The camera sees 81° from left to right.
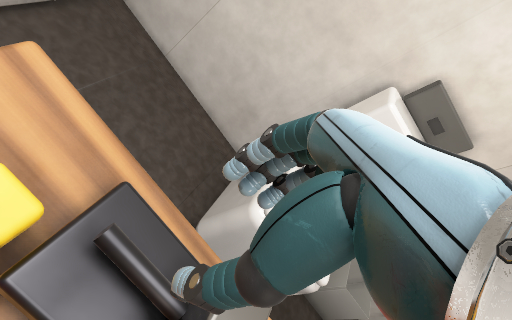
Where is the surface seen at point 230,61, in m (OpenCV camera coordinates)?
(-0.121, -0.469, 1.424)

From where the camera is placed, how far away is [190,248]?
1.102 feet

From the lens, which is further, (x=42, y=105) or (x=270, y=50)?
(x=270, y=50)

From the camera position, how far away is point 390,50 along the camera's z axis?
1.137m

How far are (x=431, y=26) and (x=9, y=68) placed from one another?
1.207 meters

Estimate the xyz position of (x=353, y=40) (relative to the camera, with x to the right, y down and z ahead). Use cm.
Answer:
(38.1, -46.7, 116.9)

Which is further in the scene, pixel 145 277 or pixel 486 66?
pixel 486 66

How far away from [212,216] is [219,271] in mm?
1097

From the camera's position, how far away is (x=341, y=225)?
7.6 centimetres

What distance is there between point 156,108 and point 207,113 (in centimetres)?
31.6

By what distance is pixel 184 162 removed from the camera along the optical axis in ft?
4.608

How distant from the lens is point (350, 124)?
9.9 cm

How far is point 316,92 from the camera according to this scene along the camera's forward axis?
133.6 centimetres

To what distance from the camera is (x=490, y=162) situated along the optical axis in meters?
1.202

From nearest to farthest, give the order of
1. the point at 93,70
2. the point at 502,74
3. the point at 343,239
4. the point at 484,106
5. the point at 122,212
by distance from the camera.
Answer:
the point at 343,239 < the point at 122,212 < the point at 502,74 < the point at 484,106 < the point at 93,70

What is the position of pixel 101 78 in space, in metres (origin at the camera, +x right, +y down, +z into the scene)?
(-0.640, -0.338, 1.240)

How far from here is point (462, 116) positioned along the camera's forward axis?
1156mm

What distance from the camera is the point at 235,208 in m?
1.091

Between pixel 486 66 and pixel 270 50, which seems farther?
pixel 270 50

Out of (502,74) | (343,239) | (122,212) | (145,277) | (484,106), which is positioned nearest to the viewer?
(343,239)

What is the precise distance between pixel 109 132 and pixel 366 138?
294mm

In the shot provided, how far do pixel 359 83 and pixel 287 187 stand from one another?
1193 mm

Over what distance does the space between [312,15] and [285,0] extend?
0.407ft
